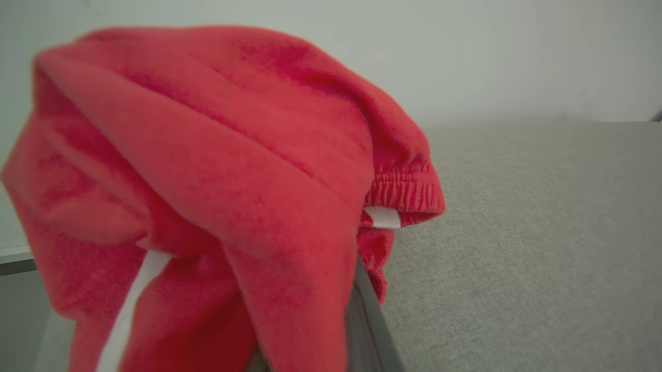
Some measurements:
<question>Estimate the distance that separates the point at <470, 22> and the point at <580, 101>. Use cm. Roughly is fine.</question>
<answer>29 cm</answer>
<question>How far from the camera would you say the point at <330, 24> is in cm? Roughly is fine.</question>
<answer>28 cm</answer>
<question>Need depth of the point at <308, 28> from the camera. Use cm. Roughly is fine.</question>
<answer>28 cm</answer>
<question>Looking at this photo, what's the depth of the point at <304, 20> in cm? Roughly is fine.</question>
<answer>27 cm</answer>
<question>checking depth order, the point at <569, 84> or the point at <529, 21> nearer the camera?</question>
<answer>The point at <529, 21></answer>
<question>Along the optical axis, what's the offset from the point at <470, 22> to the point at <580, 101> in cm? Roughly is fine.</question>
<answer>11 cm</answer>
